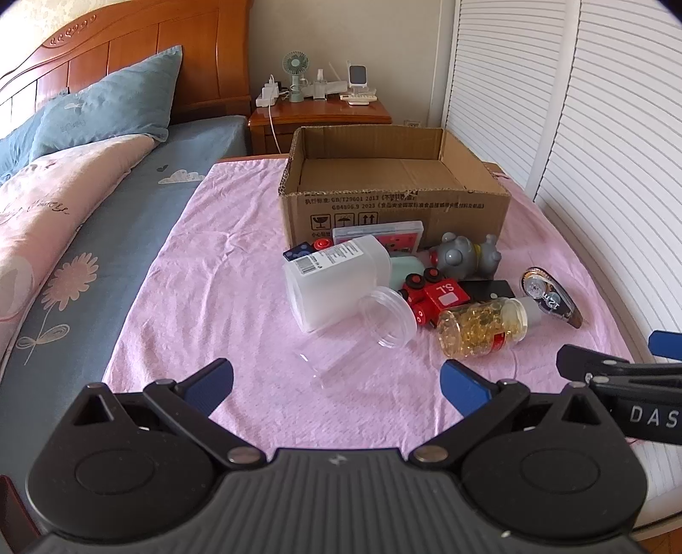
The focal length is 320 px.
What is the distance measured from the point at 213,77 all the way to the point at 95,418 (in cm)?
126.0

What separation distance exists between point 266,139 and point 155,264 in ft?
2.539

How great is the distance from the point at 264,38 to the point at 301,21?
170 millimetres

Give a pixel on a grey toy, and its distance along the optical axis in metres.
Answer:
(464, 255), 0.303 metres

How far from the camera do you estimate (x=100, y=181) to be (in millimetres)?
597

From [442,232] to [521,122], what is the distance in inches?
27.34

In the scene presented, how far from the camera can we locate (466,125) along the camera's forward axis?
1068mm

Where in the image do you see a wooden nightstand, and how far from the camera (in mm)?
[320, 114], 936 mm

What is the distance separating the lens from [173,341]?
0.272 meters

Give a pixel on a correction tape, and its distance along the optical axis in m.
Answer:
(550, 298), 0.282 m

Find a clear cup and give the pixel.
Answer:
(362, 336)

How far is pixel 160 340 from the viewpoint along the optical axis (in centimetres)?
27.2

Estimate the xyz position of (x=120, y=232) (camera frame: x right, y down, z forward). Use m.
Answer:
(-0.443, -0.109, 0.534)

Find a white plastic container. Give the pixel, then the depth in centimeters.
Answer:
[336,285], 25.4 centimeters

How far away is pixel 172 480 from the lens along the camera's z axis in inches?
1.85

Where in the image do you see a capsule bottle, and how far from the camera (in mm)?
[486,326], 241 mm

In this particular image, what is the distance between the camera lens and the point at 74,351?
0.339 m

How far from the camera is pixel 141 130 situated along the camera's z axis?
0.786 meters

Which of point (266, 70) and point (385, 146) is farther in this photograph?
point (266, 70)

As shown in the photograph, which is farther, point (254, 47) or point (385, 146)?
point (254, 47)

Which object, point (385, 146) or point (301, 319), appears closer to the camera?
point (301, 319)

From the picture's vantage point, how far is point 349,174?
46.8 cm

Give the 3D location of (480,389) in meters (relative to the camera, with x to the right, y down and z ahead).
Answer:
(0.051, 0.037, 0.102)
